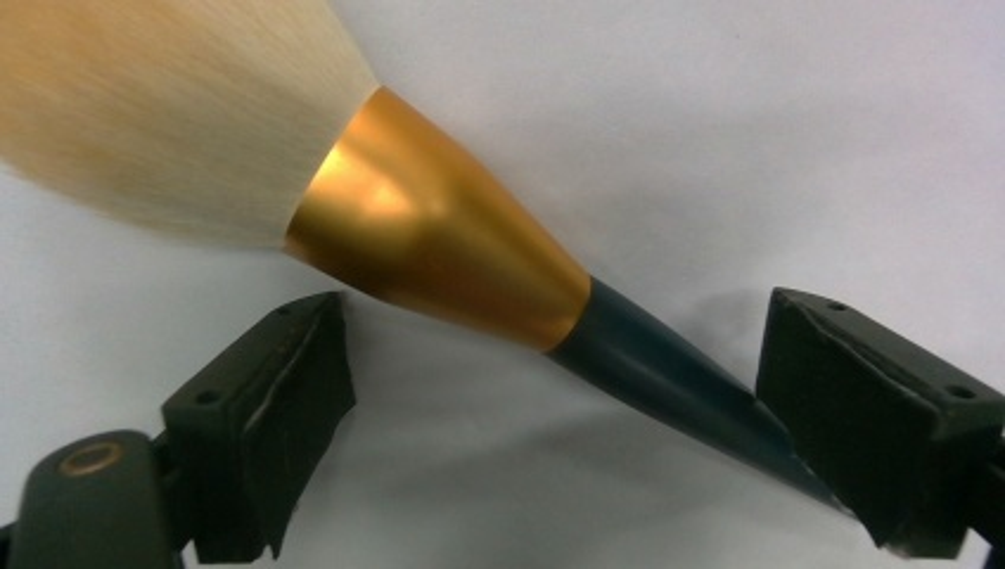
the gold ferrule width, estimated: 2.3 centimetres
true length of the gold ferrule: 4.3 centimetres
